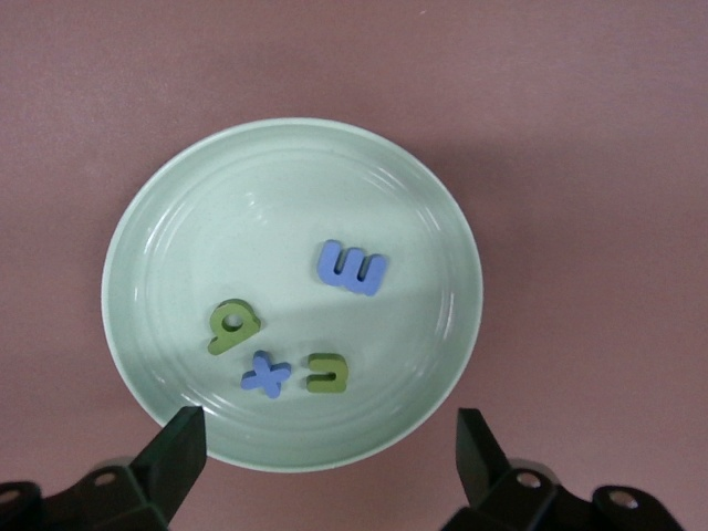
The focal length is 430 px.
(1) How much farther off is the green plate @ (x=166, y=232) than the point at (x=79, y=501)? Round it.
Solution: 13 cm
(2) What is the distance between the camera and the point at (x=91, y=111)? Round it.
Solution: 21 cm
(3) Between the point at (x=273, y=474) and the point at (x=424, y=199), which is further from where the shot was taken?
Solution: the point at (x=273, y=474)
(4) depth of the point at (x=486, y=20)
Round it.
Solution: 23 cm
(5) distance camera the point at (x=508, y=449)
Round it.
Solution: 31 cm
